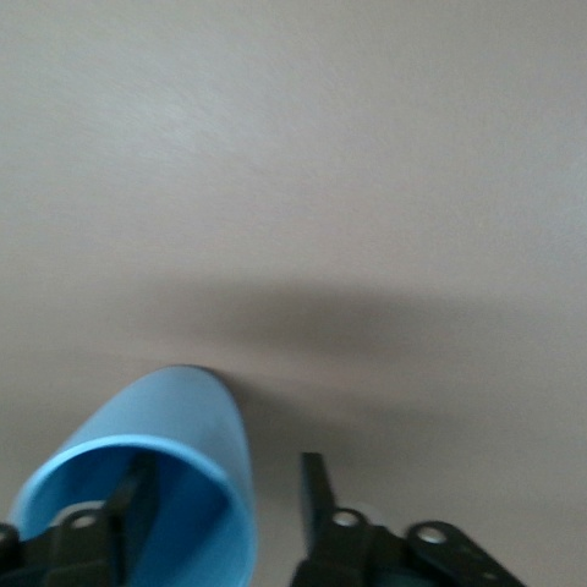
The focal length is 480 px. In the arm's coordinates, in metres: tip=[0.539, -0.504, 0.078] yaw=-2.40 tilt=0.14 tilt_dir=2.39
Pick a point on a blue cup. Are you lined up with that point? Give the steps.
Blue cup: at (177, 412)
Where the gripper would land: (230, 443)
Offset right in the picture ~ -0.018 m
Offset up in the picture ~ 0.017 m
Picture right, in the arm's axes = (cos(yaw), sin(yaw)) = (cos(-2.40), sin(-2.40)) = (-0.737, -0.675)
Picture up, in the arm's axes = (-sin(yaw), cos(yaw)) = (0.675, -0.737)
Move = offset right * picture right + offset up * picture up = -0.018 * (-0.737, -0.675) + 0.017 * (0.675, -0.737) = (0.025, 0.000) m
New position = tip + move = (0.539, -0.504) + (0.025, 0.000) = (0.564, -0.504) m
Distance to move = sqrt(0.025**2 + 0.000**2) = 0.025 m
Lined up (within 0.02 m)? 0.025 >= 0.02, so no
